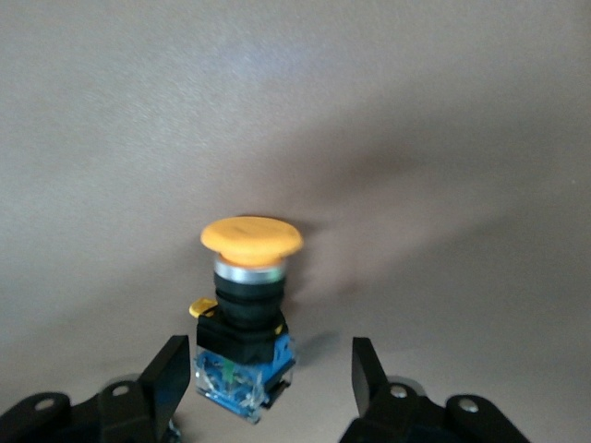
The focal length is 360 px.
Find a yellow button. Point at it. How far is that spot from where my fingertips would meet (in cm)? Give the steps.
Where the fingertips would meet: pixel (274, 352), depth ≈ 16.4 cm
Yellow button: pixel (251, 242), depth ≈ 14.1 cm
Forward = object depth - fingertip depth = 14.1 - 16.4 = -2.3 cm
Right of the fingertips ≈ -0.7 cm
Down from the fingertips ≈ -5.2 cm
Total distance = sqrt(forward^2 + right^2 + down^2) = sqrt((-2.3)^2 + (-0.7)^2 + (-5.2)^2) = 5.7 cm
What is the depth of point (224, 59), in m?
0.144
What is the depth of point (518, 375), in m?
0.174
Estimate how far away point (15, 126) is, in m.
0.158
